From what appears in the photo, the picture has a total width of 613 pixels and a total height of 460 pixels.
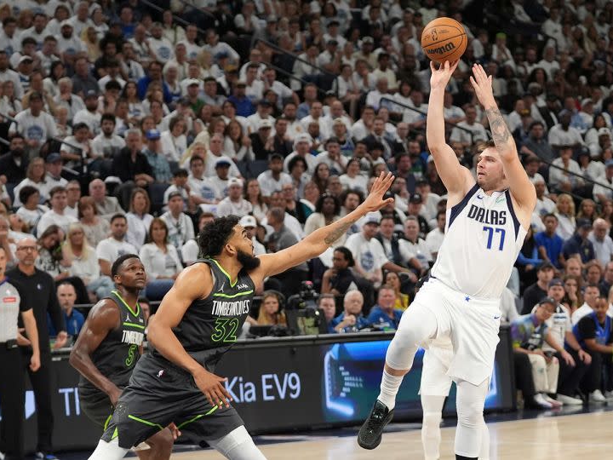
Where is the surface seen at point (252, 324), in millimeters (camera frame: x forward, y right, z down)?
(12859, -603, 1050)

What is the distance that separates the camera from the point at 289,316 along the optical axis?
12.8 meters

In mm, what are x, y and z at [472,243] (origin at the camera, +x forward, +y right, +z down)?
(7161, 1037, 82)

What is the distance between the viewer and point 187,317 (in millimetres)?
6398

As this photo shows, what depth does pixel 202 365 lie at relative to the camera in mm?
6429

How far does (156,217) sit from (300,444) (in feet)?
14.0

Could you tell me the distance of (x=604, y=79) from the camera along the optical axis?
80.7ft

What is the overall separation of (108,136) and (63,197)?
7.76ft

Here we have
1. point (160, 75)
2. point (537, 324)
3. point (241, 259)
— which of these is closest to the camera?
point (241, 259)

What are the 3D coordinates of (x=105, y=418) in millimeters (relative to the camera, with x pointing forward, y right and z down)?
(7801, -1356, 1276)

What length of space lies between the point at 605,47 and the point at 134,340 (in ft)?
66.2

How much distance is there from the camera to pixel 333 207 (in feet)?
50.5

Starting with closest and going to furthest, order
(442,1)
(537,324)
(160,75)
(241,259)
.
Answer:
1. (241,259)
2. (537,324)
3. (160,75)
4. (442,1)

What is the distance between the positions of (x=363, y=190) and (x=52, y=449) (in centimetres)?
716

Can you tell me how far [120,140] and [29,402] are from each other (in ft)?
19.0

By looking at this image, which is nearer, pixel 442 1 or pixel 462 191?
pixel 462 191

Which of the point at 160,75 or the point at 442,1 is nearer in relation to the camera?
the point at 160,75

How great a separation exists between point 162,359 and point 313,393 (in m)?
6.23

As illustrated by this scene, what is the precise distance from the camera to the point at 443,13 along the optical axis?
79.2 ft

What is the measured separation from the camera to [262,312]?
1319 centimetres

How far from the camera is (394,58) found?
72.0ft

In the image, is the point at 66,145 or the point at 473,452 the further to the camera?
the point at 66,145

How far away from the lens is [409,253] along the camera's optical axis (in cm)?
1578
